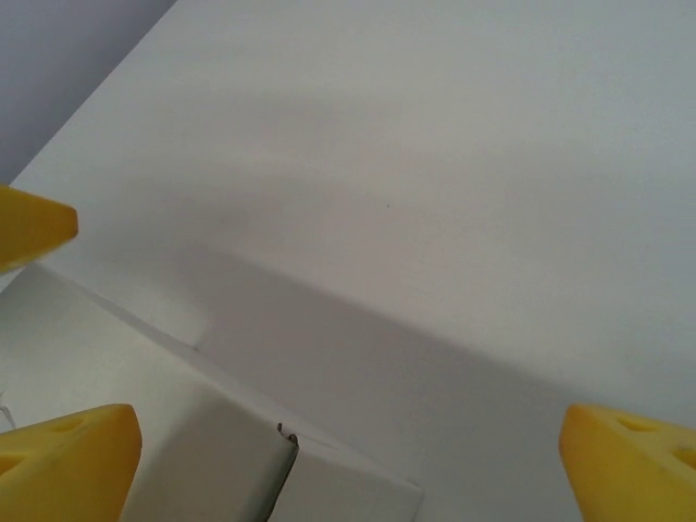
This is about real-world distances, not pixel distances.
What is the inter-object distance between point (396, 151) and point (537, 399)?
15.7 centimetres

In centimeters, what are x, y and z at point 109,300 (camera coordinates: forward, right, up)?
(29.8, -17.0, -2.9)

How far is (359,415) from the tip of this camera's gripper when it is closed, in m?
0.095

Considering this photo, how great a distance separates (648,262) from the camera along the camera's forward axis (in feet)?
0.545

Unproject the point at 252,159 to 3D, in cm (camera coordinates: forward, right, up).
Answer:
(31.1, -7.1, 7.4)

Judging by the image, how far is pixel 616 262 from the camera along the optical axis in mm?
171

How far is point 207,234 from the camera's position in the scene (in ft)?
0.952

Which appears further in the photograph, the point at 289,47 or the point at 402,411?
the point at 289,47

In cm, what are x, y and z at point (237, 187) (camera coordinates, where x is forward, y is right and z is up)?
(30.2, -8.0, 5.2)

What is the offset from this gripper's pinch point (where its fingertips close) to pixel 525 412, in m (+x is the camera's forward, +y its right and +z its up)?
(0.064, 0.065, -0.021)

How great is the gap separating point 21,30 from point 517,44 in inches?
22.76

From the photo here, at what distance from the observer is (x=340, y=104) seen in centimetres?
30.0

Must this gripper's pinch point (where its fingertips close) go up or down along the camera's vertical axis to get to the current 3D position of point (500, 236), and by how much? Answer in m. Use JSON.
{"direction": "up", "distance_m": 0.047}

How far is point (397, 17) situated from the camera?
326mm

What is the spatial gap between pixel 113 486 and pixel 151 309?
207mm

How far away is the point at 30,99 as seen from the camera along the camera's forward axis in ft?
1.753

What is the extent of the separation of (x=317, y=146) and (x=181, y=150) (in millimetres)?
144

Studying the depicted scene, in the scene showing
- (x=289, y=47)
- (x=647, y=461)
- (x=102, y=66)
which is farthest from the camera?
(x=102, y=66)

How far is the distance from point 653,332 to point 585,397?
0.114 feet

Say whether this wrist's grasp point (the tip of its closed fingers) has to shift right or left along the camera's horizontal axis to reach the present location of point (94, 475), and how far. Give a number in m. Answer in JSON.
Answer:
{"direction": "left", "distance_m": 0.048}

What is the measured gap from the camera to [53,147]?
0.493 m

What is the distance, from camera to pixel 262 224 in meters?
0.272

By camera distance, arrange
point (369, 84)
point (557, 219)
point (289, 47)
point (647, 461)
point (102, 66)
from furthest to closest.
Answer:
1. point (102, 66)
2. point (289, 47)
3. point (369, 84)
4. point (557, 219)
5. point (647, 461)

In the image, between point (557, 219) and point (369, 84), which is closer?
point (557, 219)

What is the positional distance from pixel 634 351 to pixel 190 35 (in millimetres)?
528

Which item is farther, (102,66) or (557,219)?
(102,66)

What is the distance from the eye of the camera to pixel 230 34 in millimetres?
441
